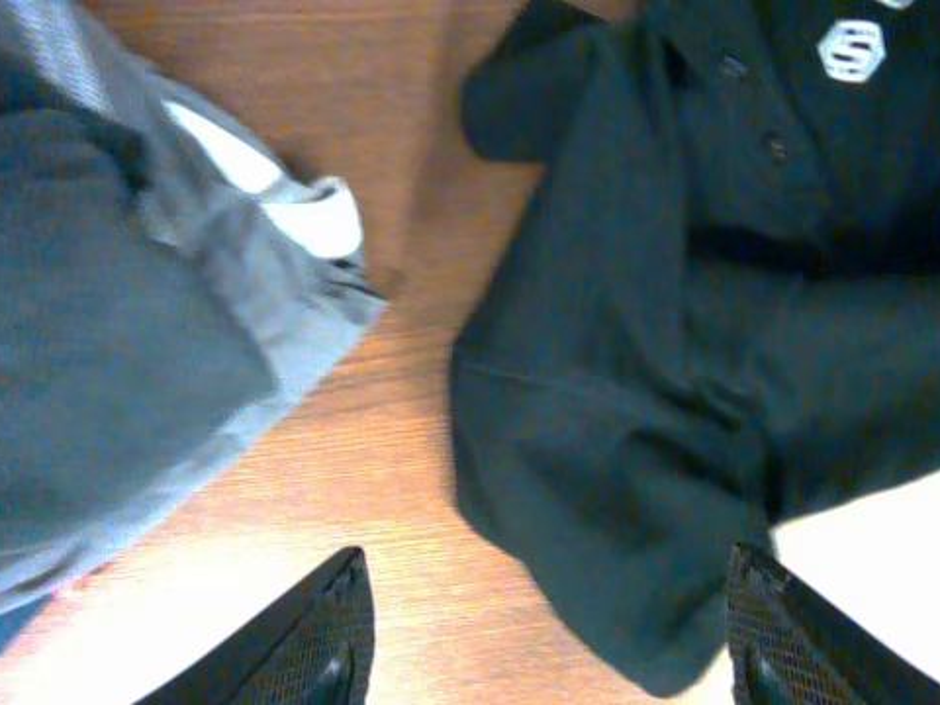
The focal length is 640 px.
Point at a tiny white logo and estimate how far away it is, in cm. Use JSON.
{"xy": [850, 47], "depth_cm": 28.2}
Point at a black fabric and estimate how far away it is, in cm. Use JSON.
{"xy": [829, 296], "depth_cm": 26.8}
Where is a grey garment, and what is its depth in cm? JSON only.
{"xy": [10, 547], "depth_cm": 17.9}
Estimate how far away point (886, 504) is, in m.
0.303
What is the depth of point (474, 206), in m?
0.283
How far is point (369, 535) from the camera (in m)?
0.289
